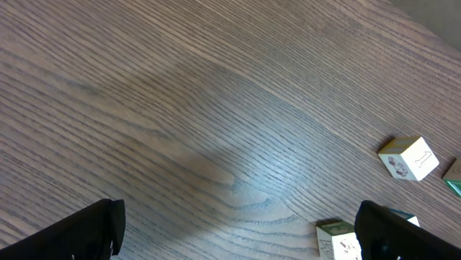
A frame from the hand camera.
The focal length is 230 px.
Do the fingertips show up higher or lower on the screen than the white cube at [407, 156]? lower
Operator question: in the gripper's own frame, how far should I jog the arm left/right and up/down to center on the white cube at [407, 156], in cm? right by 16.1 centimetres / down by 4.2 centimetres
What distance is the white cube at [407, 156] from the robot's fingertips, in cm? 19.9 centimetres
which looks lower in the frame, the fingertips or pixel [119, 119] the fingertips
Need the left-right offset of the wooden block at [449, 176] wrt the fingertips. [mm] right by 229 millimetres
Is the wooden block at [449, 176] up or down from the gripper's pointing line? down
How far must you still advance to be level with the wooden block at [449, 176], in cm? 12.8 centimetres
